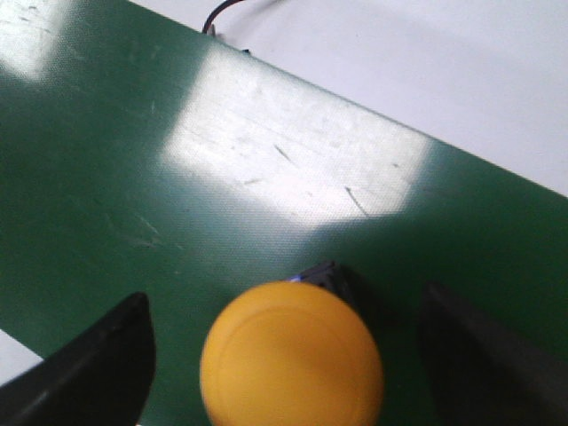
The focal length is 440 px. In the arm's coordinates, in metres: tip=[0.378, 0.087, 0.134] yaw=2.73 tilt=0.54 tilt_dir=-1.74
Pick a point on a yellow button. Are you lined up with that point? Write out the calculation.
Yellow button: at (290, 358)
Spot straight below the gripper: (292, 322)
Gap right in the image ~ 0.003 m
Gap up in the image ~ -0.005 m
Image right, in the arm's axes = (cos(yaw), sin(yaw)) = (cos(2.73), sin(2.73)) = (-0.916, 0.400)
Image up, in the arm's axes = (-sin(yaw), cos(yaw)) = (-0.400, -0.916)
Move = gap right * image right + gap up * image up = 0.003 * (-0.916, 0.400) + (-0.005) * (-0.400, -0.916) = (-0.001, 0.006) m
New position = tip + move = (0.378, 0.087) + (-0.001, 0.006) = (0.377, 0.093) m
Distance to move = sqrt((-0.001)**2 + 0.006**2) = 0.006 m
Lined up (within 0.02 m)? 0.006 < 0.02, so yes
